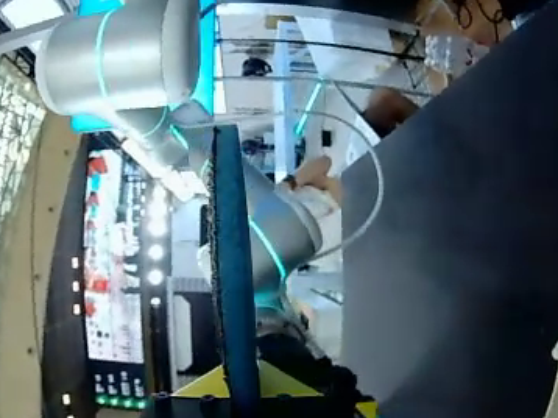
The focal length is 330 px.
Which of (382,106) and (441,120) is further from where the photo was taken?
(382,106)

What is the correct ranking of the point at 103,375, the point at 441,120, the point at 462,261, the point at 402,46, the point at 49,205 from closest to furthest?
the point at 462,261
the point at 441,120
the point at 402,46
the point at 49,205
the point at 103,375

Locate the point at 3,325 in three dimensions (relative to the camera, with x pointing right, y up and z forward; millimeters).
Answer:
(-4477, -1823, 3746)

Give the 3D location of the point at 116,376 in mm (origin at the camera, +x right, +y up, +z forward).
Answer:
(-3472, -3582, 5807)

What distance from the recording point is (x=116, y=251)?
19.801ft

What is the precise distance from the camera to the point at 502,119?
1.111 ft

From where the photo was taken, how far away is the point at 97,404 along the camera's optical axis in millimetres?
5448

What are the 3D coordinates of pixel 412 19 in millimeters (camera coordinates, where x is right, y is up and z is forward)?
(841, 1179, 1683)

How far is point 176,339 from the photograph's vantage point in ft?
20.653

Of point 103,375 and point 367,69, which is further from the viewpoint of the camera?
point 103,375

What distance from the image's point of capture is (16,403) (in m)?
3.327

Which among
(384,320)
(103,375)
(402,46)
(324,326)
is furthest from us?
(103,375)

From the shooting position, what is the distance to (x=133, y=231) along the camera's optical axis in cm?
613.7

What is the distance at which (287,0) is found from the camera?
1.543 meters

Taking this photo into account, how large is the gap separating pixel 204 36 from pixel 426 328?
1.326 m

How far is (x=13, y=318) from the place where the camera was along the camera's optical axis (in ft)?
12.883

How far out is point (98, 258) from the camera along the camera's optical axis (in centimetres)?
596.0

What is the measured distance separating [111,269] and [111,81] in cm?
669.4

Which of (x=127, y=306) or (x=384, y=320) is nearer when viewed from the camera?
(x=384, y=320)

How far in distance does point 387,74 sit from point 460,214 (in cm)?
181.3

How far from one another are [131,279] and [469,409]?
6.685m

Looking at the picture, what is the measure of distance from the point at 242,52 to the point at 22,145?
4121mm

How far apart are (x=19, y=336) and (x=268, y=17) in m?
5.814
